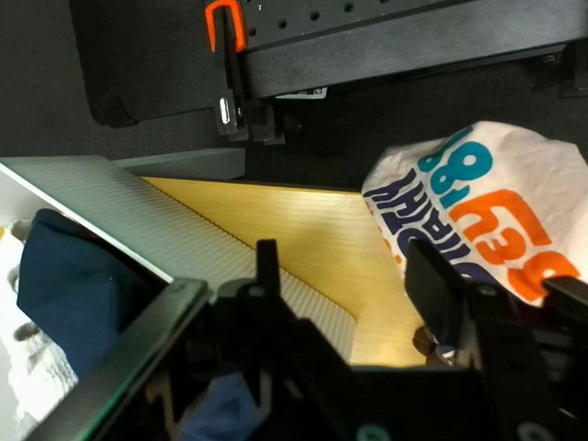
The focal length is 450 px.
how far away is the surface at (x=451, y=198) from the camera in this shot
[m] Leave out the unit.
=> 0.394
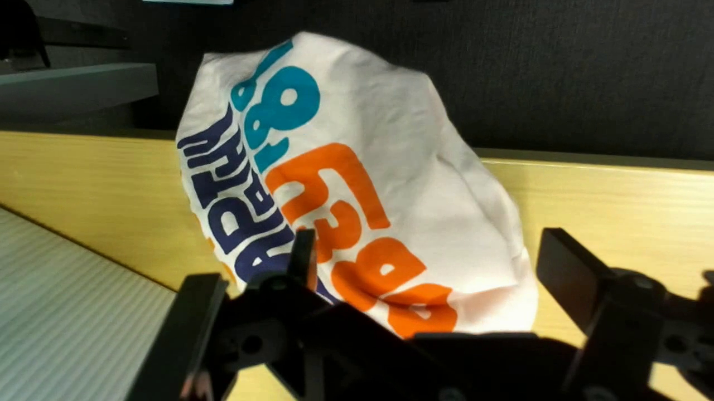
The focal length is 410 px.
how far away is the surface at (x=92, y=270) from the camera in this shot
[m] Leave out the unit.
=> 0.301
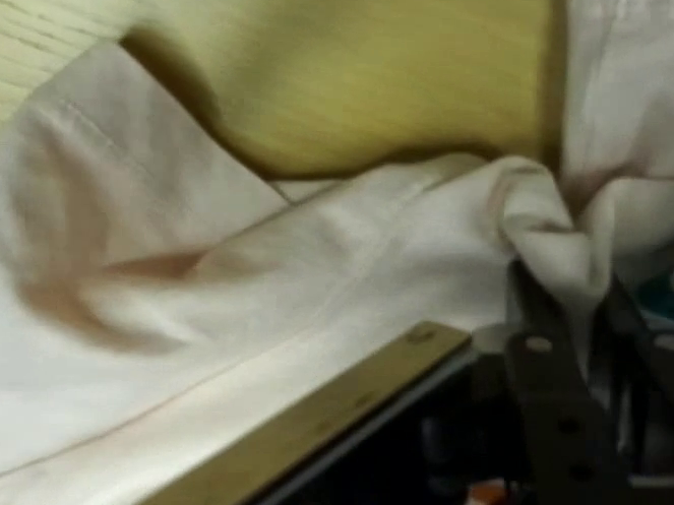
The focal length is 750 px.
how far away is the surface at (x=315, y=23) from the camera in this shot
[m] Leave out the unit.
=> 0.166
